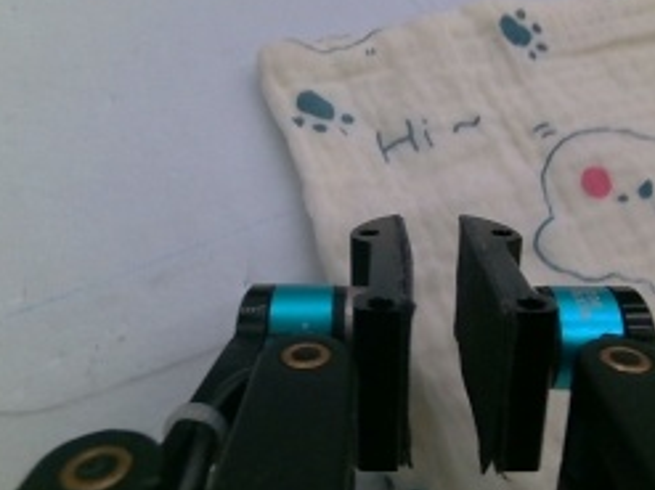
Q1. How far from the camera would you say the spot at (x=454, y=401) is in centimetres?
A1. 9.8

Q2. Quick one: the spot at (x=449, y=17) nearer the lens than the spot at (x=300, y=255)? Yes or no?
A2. No.

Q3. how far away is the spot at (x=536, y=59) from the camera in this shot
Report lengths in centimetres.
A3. 16.4

